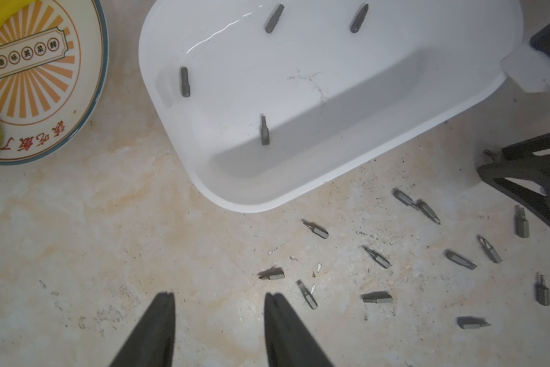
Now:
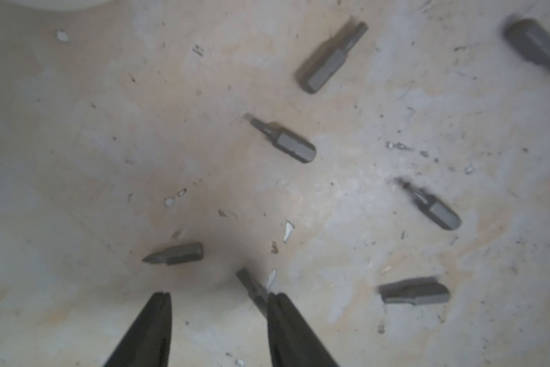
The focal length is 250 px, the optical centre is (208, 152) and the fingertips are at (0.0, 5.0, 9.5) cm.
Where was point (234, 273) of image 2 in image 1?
[296, 285]
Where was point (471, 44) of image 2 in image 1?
[382, 197]
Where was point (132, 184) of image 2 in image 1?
[256, 245]
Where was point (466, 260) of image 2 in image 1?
[398, 283]
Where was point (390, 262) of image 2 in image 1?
[365, 283]
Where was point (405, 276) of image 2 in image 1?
[372, 290]
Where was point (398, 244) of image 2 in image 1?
[367, 274]
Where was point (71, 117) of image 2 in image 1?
[236, 219]
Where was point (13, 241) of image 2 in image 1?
[204, 267]
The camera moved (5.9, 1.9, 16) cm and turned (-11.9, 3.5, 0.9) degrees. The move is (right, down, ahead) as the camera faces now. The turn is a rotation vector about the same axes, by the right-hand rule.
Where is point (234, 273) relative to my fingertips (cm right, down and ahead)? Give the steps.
Same point in image 1: (296, 285)
Lens distortion: small, but non-square pixels can throw off triangulation
Estimated depth ≈ 10.1 cm
Right of the camera ≈ 1.0 cm
Down from the camera ≈ 4.6 cm
From the fingertips = (right, down, depth) - fingertips = (1.0, 4.6, 10.1) - (0.0, 5.0, 9.5) = (1.0, -0.4, 0.6) cm
Is that point where the fingertips would close? maybe
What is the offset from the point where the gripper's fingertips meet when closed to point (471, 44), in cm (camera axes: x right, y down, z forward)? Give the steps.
Same point in image 1: (382, 197)
Lens distortion: small
Corrected for the turn = (382, 197) rotated by (11.9, -3.5, -0.9) degrees = (358, 141)
Parallax in x = 358 - 471 = -113 px
Pixels from centre = 358 - 208 = 150 px
Depth = (focal length · move right - pixels from centre · move ahead) / parallax = (250 · 5.9 - 150 · 16) / (-113) = (1475 - 2400) / (-113) = -925 / (-113) = 8.2 cm
Right of the camera ≈ 8.7 cm
Down from the camera ≈ -3.3 cm
From the fingertips = (right, down, depth) - fingertips = (8.7, -3.3, 8.2) - (0.0, 5.0, 9.5) = (8.7, -8.3, -1.3) cm
Is that point where the fingertips would close? no
